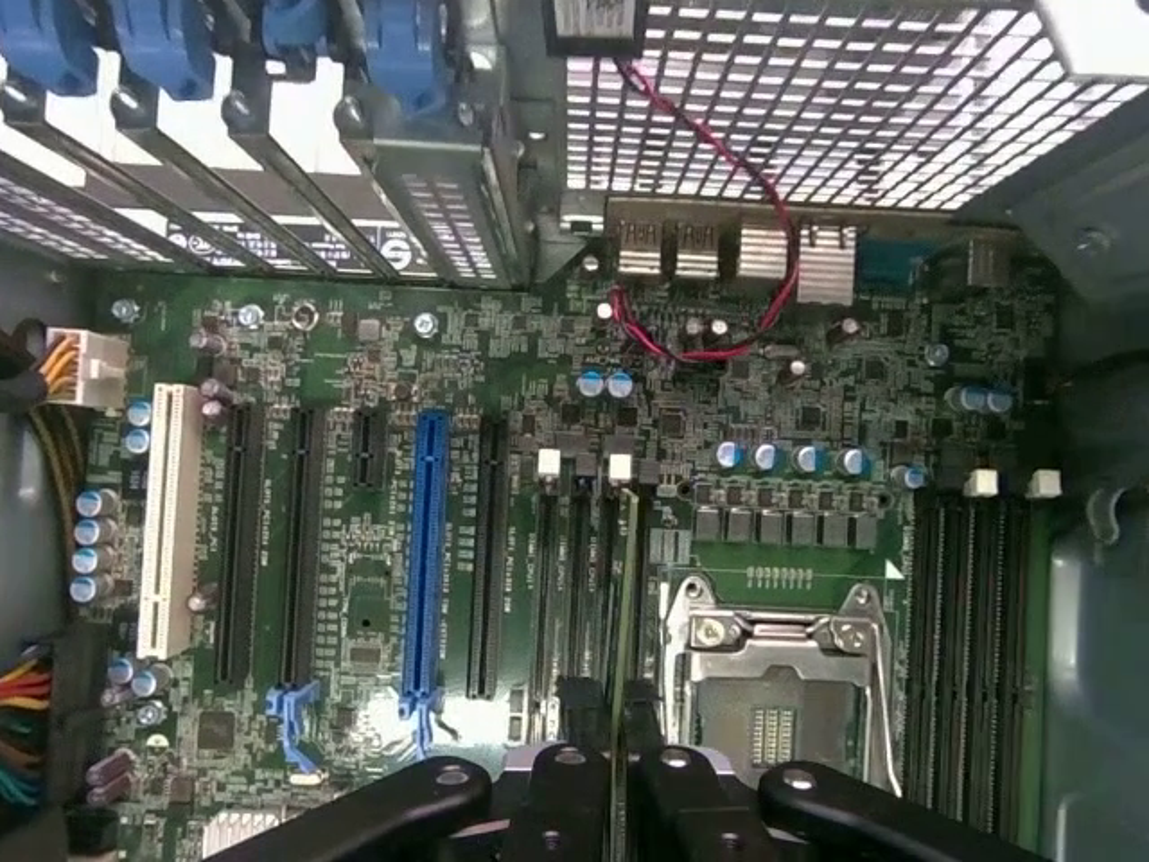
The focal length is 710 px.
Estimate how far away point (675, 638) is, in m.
0.232
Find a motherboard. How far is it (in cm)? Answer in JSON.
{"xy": [437, 507], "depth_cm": 22.7}
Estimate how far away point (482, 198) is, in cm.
15.3
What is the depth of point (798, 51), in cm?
12.6
